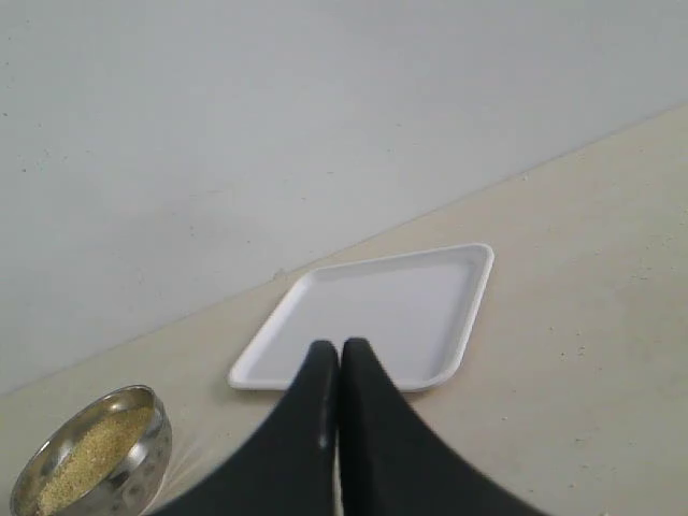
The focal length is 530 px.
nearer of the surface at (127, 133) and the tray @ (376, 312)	the tray @ (376, 312)
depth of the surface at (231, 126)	25 inches
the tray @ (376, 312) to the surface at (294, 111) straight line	10 inches
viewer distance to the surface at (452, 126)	25 inches
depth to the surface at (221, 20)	23 inches
